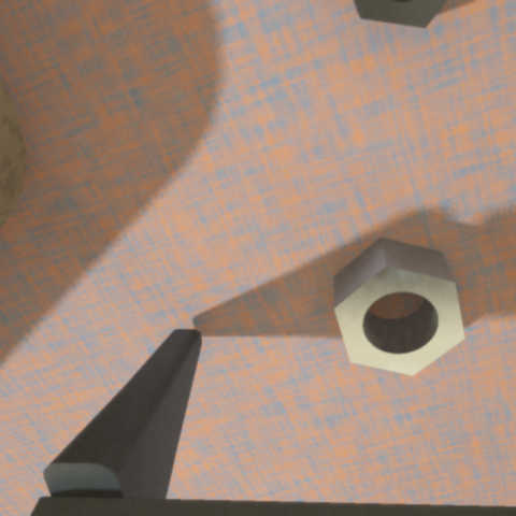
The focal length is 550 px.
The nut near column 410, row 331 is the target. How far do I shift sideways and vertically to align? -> 0.7 cm to the right; 0.4 cm up
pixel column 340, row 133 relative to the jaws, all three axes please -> 1.0 cm to the left; 4.8 cm up; 0.5 cm forward
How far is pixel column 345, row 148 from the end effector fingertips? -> 4.6 cm
